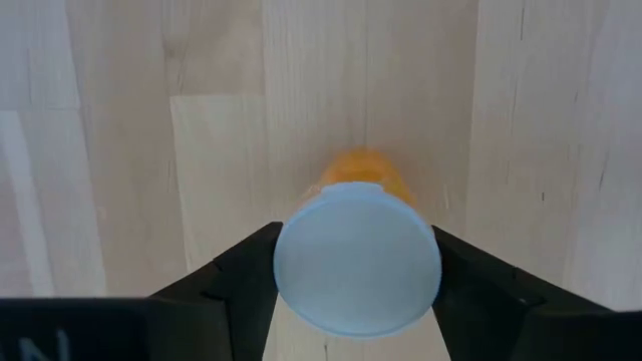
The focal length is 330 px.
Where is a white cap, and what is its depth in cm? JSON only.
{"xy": [357, 261], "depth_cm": 8.6}
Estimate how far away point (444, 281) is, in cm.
8.7
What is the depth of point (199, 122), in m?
0.156
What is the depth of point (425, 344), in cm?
16.6
